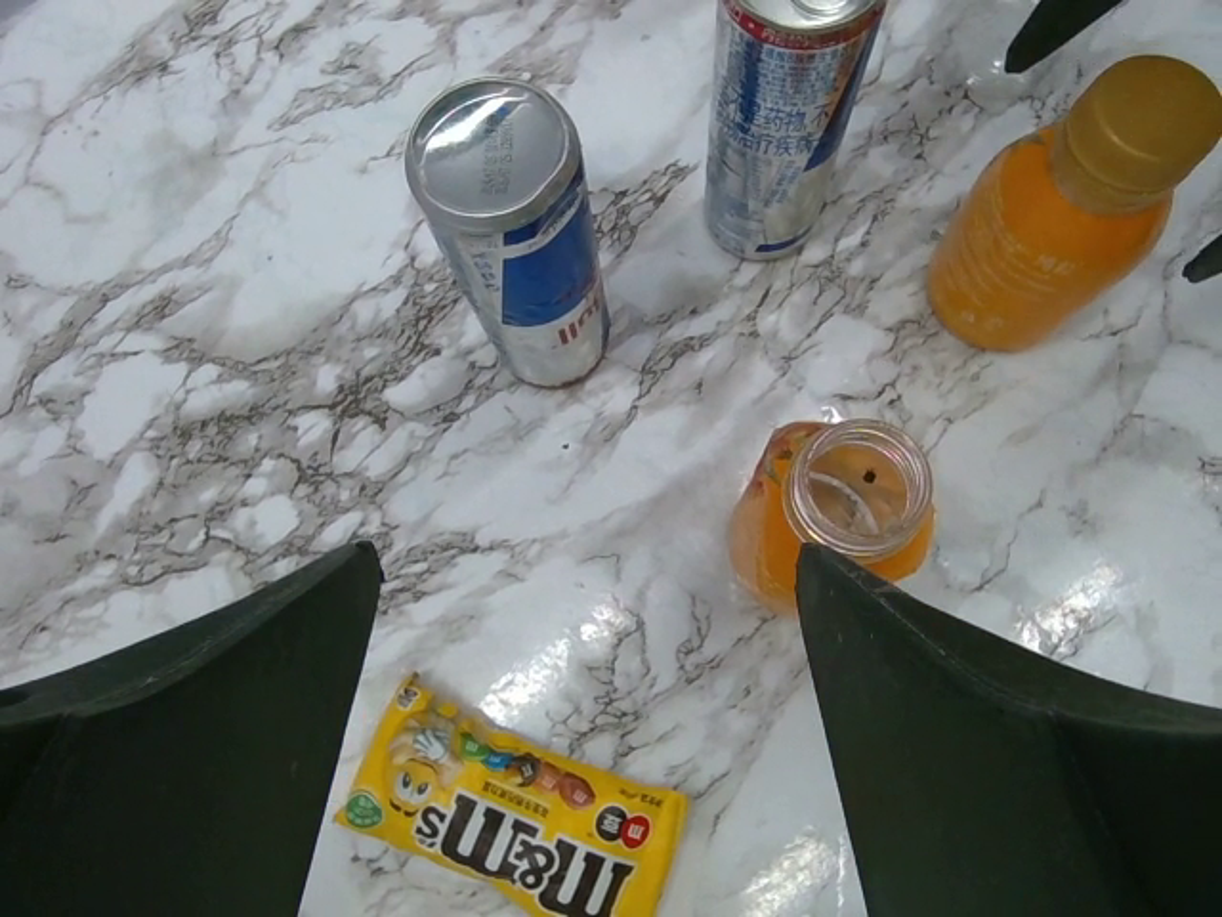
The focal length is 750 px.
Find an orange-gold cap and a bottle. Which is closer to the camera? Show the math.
Orange-gold cap: pixel (1142, 123), depth ~ 21.8 cm
Bottle: pixel (1062, 214), depth ~ 24.5 cm
Compare the depths: 21.8 < 24.5
Closer to the camera: orange-gold cap
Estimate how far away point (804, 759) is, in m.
0.29
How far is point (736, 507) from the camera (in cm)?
31.7
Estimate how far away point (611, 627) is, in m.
0.31
